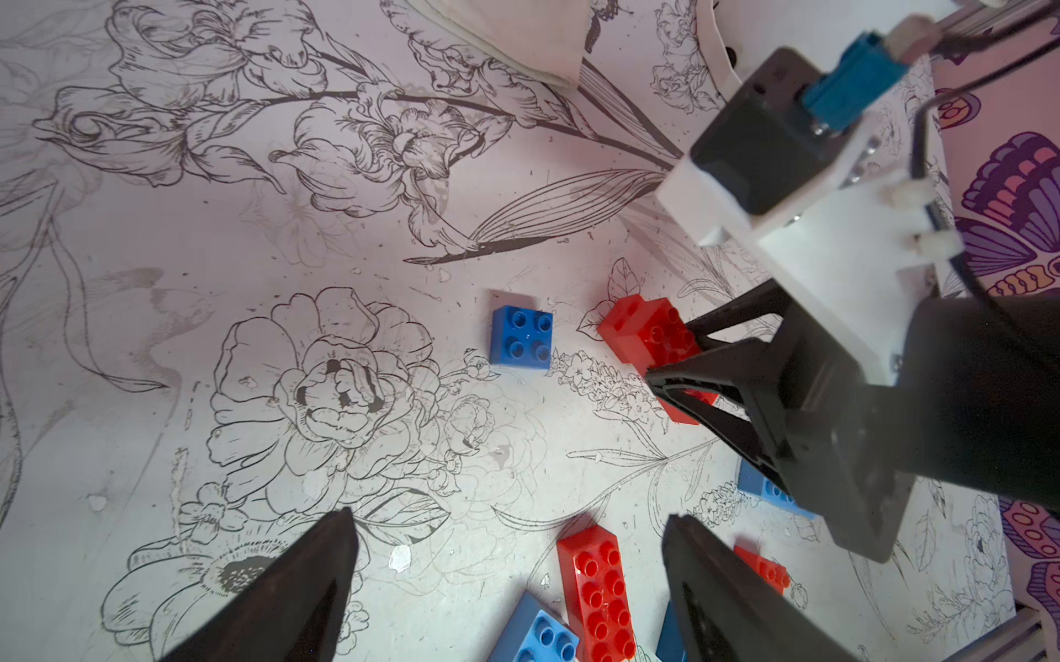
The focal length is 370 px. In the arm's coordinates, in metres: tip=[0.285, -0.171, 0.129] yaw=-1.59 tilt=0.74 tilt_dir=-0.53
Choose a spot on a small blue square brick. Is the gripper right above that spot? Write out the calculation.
Small blue square brick: at (535, 638)
Spot straight below the gripper: (424, 459)
Error right in the picture ≈ 0.058 m
Error up in the picture ≈ -0.086 m
Picture right, in the arm's axes = (cos(yaw), sin(yaw)) = (cos(-1.59), sin(-1.59)) = (-0.019, -1.000)
Picture up, in the arm's axes = (-sin(yaw), cos(yaw)) = (1.000, -0.019)
Move = error right × picture right + error up × picture up = 0.058 × (-0.019, -1.000) + (-0.086) × (1.000, -0.019) = (-0.087, -0.056) m
Target = tip + move = (0.285, -0.171) + (-0.087, -0.056) = (0.198, -0.227) m
Distance to move = √((-0.087)² + (-0.056)²) = 0.103 m
Lined up (within 0.02 m)? 0.103 ≥ 0.02, so no
